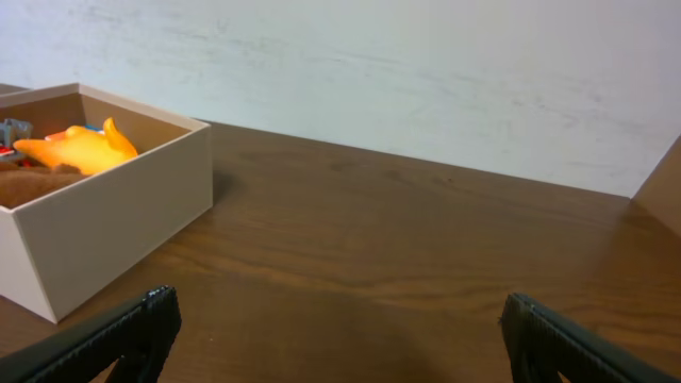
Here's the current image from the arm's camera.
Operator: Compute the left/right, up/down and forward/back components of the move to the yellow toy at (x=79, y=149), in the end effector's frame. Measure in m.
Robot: It's 0.255 metres to the left, 0.032 metres down and 0.249 metres forward.
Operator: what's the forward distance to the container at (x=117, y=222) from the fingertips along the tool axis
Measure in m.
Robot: About 0.173 metres along the axis.
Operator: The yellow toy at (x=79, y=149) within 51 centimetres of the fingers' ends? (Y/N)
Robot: Y.
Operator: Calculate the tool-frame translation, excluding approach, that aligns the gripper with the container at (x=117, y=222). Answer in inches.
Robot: To center the container at (x=117, y=222) on the tool axis, the gripper moves 7.2 inches to the left and 2.8 inches down.
